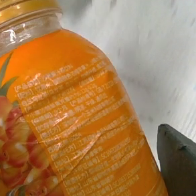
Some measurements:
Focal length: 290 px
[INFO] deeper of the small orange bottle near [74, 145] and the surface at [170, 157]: the surface at [170, 157]
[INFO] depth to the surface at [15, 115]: 9.6 centimetres
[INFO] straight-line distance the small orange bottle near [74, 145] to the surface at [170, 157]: 4.5 centimetres
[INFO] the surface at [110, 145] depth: 10.0 centimetres
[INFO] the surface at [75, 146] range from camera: 9.6 centimetres
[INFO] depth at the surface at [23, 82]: 9.7 centimetres
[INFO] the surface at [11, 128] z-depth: 9.7 centimetres
